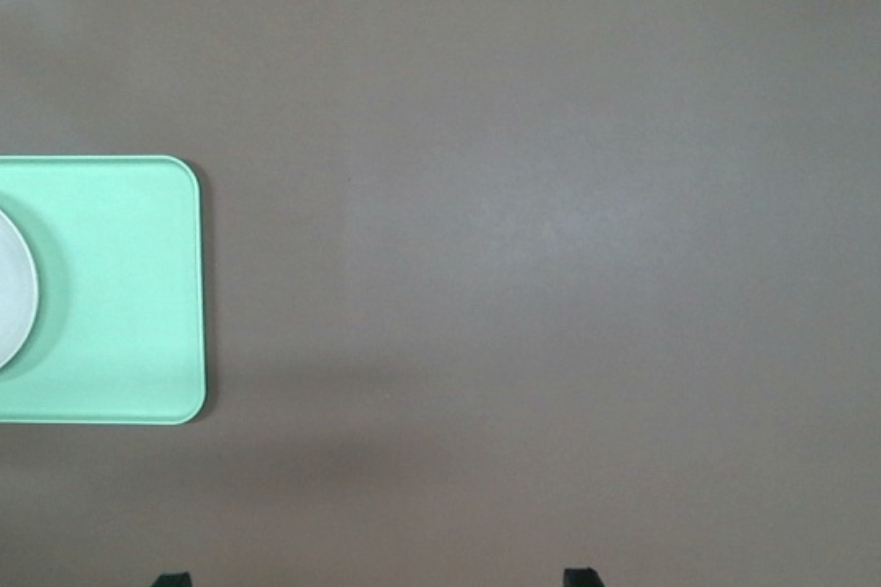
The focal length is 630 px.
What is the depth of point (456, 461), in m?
0.638
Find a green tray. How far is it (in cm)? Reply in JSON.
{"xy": [112, 355], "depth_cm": 63.2}
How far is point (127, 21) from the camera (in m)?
0.599
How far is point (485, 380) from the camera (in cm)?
62.8
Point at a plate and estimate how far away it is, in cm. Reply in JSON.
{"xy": [0, 295], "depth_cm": 62.6}
